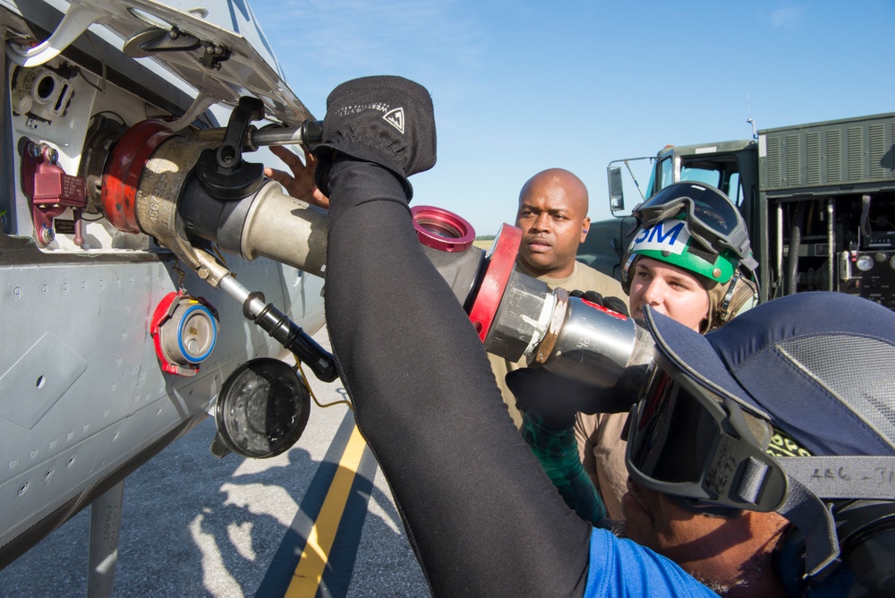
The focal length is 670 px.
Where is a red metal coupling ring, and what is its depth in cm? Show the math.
Location: (495, 278)
Opposite edges: (479, 337), (513, 226)
Apparent span = √((513 − 479)² + (337 − 226)²) = 116 px
Real span ≈ 12.5 cm
Depth = focal length × real span ÷ apparent span = 670 × 12.5 ÷ 116 = 72.2 cm
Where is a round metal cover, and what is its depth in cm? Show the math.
Location: (262, 408)
Opposite edges: (240, 454), (285, 363)
Apparent span = √((285 − 240)² + (454 − 363)²) = 102 px
Real span ≈ 14.3 cm
Depth = focal length × real span ÷ apparent span = 670 × 14.3 ÷ 102 = 93.9 cm
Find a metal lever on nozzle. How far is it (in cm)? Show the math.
Location: (282, 329)
Opposite edges: (222, 278), (337, 377)
Apparent span = √((337 − 222)² + (377 − 278)²) = 152 px
Real span ≈ 19.5 cm
Depth = focal length × real span ÷ apparent span = 670 × 19.5 ÷ 152 = 86.0 cm
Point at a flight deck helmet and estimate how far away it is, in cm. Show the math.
Location: (696, 244)
Opposite edges: (650, 198), (754, 302)
Apparent span = √((754 − 650)² + (302 − 198)²) = 147 px
Real span ≈ 24.0 cm
Depth = focal length × real span ÷ apparent span = 670 × 24.0 ÷ 147 = 109.4 cm
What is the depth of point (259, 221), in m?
0.783
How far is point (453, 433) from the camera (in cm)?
52.1
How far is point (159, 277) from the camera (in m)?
0.876
